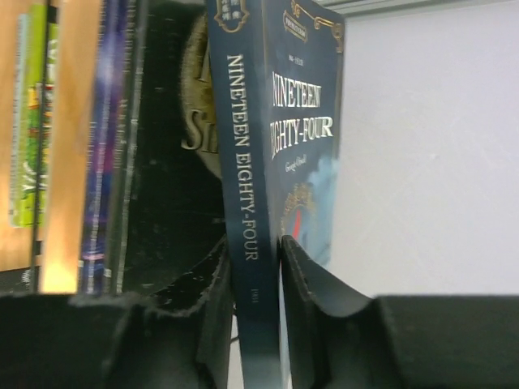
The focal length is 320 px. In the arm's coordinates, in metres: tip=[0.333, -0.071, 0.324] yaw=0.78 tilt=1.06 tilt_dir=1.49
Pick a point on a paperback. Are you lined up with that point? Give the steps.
Paperback: at (276, 50)
Going straight down, the gripper lands at: (44, 178)
Gap right in the image ≈ 0.007 m
Gap up in the image ≈ 0.083 m
Image right, in the arm's axes = (cos(yaw), sin(yaw)) = (cos(0.78), sin(0.78)) = (0.711, 0.703)
Image up, in the arm's axes = (-sin(yaw), cos(yaw)) = (-0.703, 0.711)
Move = gap right · image right + gap up · image up = 0.007 · (0.711, 0.703) + 0.083 · (-0.703, 0.711) = (-0.053, 0.064) m
Target = tip + move = (0.333, -0.071) + (-0.053, 0.064) = (0.280, -0.007) m
Distance to move = √((-0.053)² + 0.064²) = 0.083 m
Lined up (within 0.02 m)? 0.083 ≥ 0.02, so no
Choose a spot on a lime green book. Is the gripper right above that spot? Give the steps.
Lime green book: at (33, 89)
Going straight down, the gripper lands at: (44, 178)
Gap right in the image ≈ 0.005 m (measured in the arm's xy plane; from this camera angle, the point appears left of the landing spot)
Gap up in the image ≈ 0.079 m
Image right, in the arm's axes = (cos(yaw), sin(yaw)) = (cos(0.78), sin(0.78)) = (0.711, 0.703)
Image up, in the arm's axes = (-sin(yaw), cos(yaw)) = (-0.703, 0.711)
Move = gap right · image right + gap up · image up = 0.005 · (0.711, 0.703) + 0.079 · (-0.703, 0.711) = (-0.052, 0.060) m
Target = tip + move = (0.333, -0.071) + (-0.052, 0.060) = (0.281, -0.011) m
Distance to move = √((-0.052)² + 0.060²) = 0.079 m
Lined up (within 0.02 m)? 0.079 ≥ 0.02, so no
